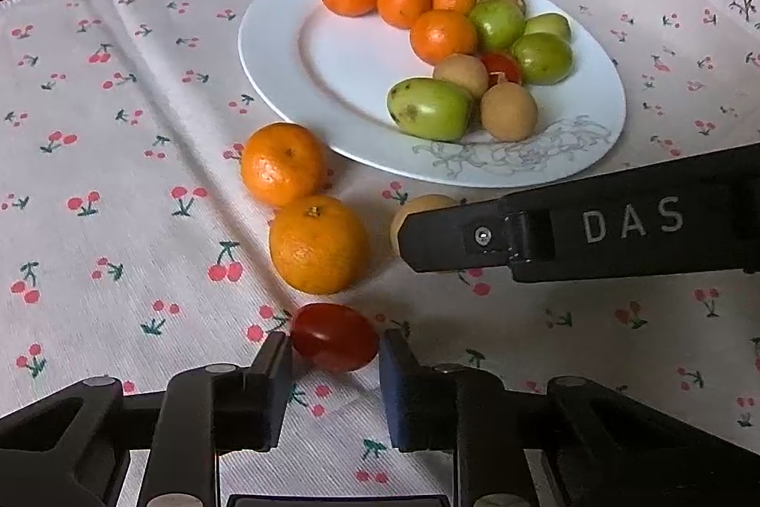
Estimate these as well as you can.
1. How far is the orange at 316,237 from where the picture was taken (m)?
0.178
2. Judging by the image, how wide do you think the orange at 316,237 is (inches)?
1.2
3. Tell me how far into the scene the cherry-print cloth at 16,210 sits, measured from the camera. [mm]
202
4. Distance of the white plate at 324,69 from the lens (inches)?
10.5
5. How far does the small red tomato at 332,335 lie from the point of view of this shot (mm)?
148
